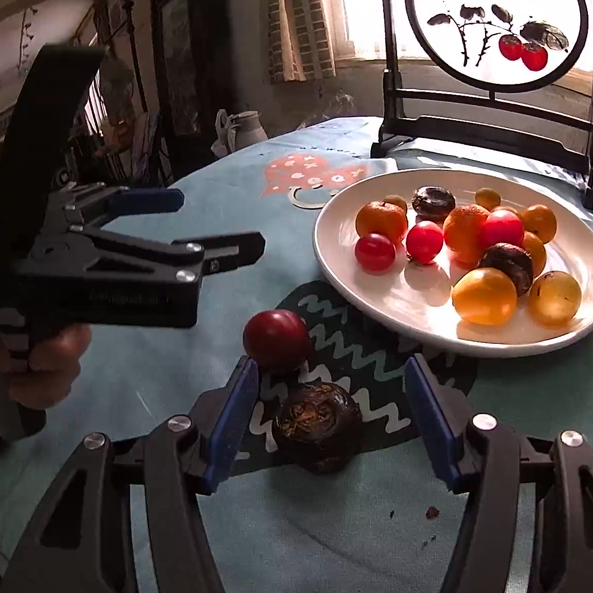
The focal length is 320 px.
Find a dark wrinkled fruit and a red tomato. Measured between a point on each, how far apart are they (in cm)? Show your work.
Dark wrinkled fruit: at (319, 422), depth ≈ 13.7 cm
Red tomato: at (424, 240), depth ≈ 23.1 cm
Offset in the image plane ≈ 12.3 cm
Depth offset = 23.1 - 13.7 = 9.4 cm
Total distance = √(offset in the image plane² + depth offset²) = √(12.3² + 9.4²) = 15.5 cm
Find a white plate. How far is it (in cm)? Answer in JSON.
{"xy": [410, 297], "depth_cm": 21.8}
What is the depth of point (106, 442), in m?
0.059
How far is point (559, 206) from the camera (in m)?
0.255
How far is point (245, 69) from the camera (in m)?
1.297
